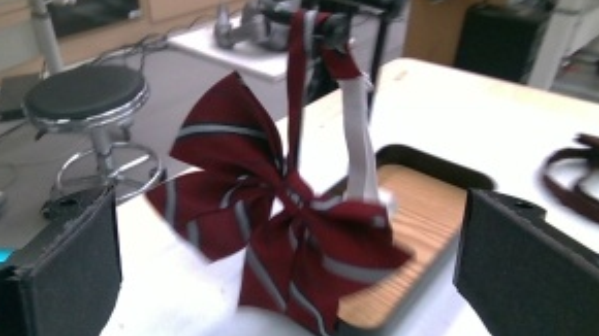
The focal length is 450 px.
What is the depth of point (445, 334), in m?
0.278
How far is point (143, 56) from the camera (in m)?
2.536
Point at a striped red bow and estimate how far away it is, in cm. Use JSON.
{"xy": [325, 252], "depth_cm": 22.4}
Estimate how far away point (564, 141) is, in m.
0.456
